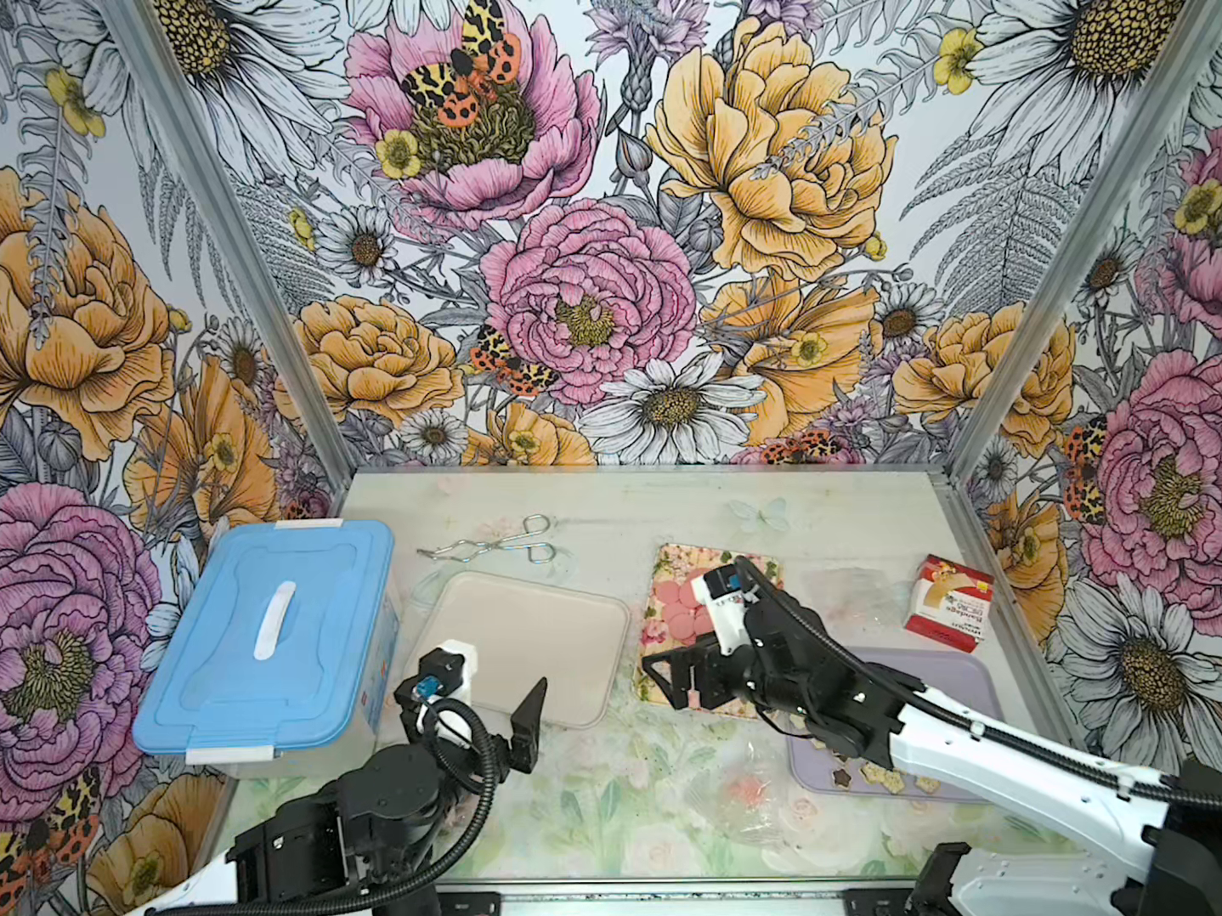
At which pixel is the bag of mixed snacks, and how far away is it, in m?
(740, 800), 0.810 m
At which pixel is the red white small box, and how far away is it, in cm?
(951, 602), 100.2 cm
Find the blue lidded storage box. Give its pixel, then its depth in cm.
(282, 658), 78.8 cm
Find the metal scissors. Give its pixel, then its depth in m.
(534, 527), 1.156 m
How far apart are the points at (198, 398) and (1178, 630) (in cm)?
128.0
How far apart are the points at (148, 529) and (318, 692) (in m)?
0.285
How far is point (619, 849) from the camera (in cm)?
81.2
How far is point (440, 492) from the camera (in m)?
1.210
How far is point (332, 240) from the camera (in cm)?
93.6
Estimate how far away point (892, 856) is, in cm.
80.9
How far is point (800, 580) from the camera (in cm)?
107.9
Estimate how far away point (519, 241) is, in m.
0.947
